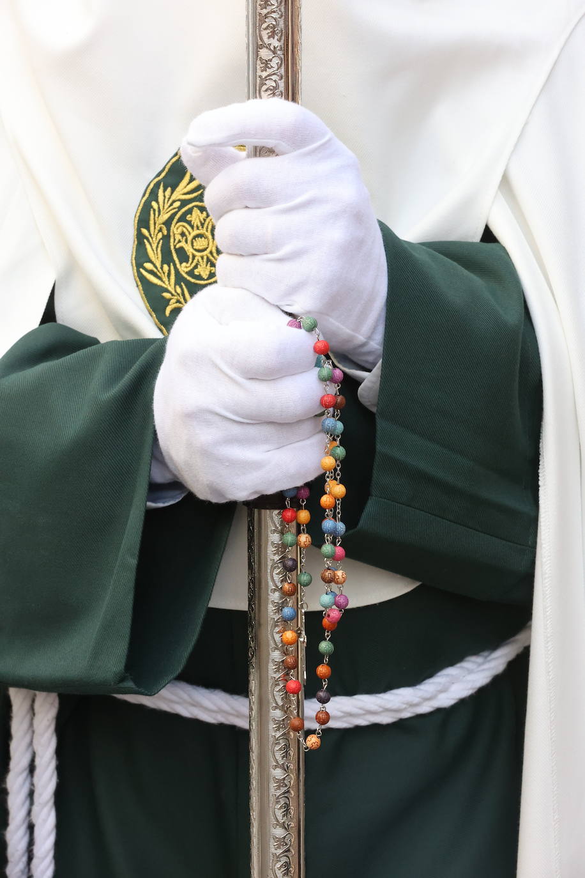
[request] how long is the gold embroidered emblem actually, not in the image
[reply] 10.5cm
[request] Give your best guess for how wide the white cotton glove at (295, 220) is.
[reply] 8.2cm
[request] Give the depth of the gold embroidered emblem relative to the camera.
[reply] 89.2cm
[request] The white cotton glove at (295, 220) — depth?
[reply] 74.5cm
